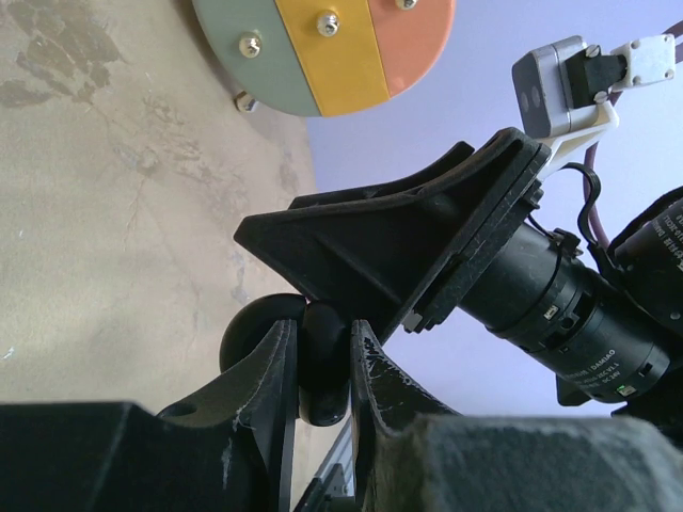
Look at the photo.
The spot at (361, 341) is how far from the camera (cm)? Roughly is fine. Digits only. 12
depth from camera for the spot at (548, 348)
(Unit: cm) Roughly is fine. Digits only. 20
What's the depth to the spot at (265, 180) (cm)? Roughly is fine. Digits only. 53
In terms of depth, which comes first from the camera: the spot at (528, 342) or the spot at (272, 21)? spot at (528, 342)
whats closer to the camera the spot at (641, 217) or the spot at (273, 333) spot at (273, 333)
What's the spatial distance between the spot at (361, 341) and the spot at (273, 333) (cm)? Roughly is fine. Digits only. 3
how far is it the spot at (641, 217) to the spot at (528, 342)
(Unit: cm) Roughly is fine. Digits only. 8
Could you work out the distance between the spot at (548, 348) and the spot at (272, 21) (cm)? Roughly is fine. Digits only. 36
